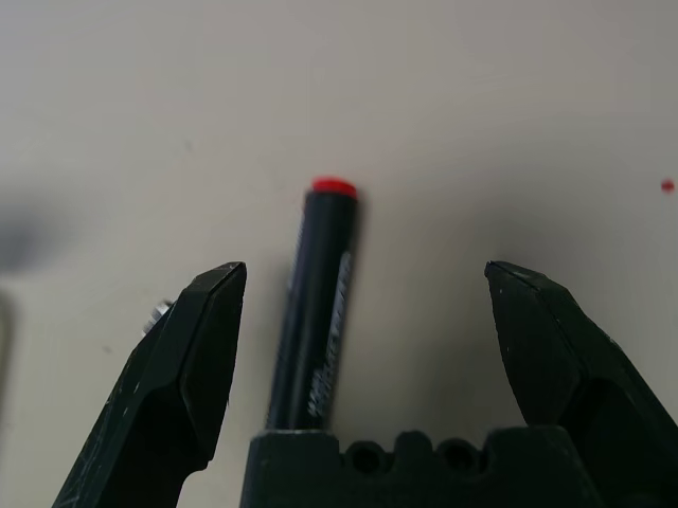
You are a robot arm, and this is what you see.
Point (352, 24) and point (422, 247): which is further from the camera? point (352, 24)
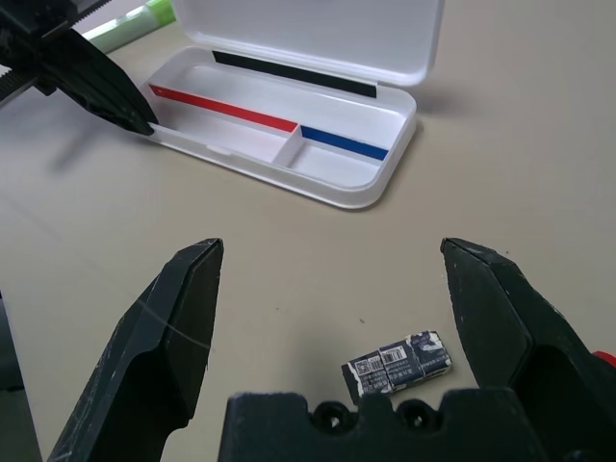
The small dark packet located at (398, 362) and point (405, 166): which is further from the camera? point (405, 166)
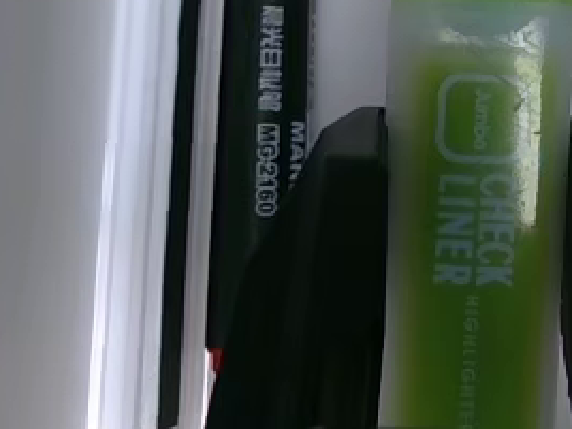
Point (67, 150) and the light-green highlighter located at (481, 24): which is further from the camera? point (67, 150)
